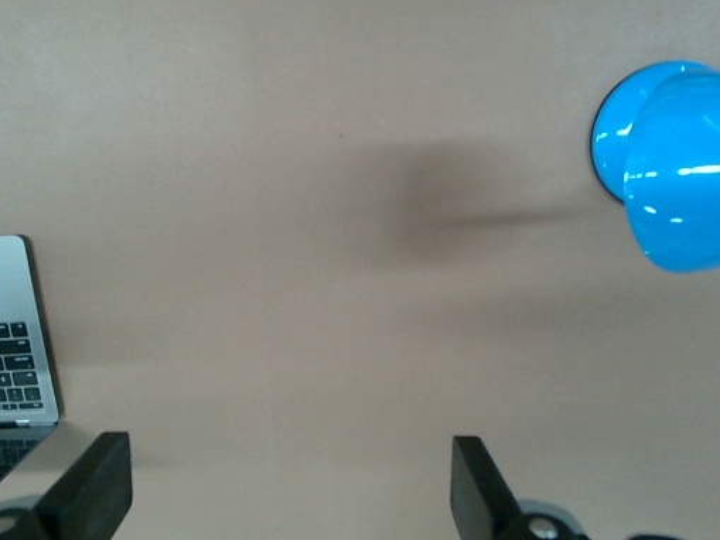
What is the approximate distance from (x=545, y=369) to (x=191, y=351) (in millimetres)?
378

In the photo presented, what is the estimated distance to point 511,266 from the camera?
56.9 cm

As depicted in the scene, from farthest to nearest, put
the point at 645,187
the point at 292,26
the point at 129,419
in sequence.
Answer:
the point at 129,419 > the point at 292,26 > the point at 645,187

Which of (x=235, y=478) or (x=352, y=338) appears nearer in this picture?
(x=352, y=338)

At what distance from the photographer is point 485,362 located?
594mm

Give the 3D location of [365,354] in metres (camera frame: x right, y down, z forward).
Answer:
(0.005, 0.089, 0.587)

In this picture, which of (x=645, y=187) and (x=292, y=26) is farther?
(x=292, y=26)

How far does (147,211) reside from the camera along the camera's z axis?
540mm

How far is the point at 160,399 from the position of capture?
59.3 centimetres

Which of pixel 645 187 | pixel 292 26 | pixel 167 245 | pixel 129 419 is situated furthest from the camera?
pixel 129 419

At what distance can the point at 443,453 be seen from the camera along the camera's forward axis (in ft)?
2.036

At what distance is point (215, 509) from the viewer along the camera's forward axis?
0.630 m

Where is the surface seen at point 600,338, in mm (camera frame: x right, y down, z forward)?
(253, 72, 592)

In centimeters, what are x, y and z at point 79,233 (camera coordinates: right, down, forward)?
(-28.7, -3.7, 54.3)

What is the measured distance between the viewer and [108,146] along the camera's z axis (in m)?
0.522

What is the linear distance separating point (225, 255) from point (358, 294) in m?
0.142

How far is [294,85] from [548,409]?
433mm

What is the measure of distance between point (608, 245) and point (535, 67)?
194mm

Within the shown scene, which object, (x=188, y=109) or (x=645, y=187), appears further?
(x=188, y=109)

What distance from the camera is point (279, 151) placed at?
1.737 feet

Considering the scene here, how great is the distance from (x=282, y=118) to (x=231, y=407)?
12.39 inches

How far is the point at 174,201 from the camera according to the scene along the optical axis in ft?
1.765

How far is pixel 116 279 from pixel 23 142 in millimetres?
163
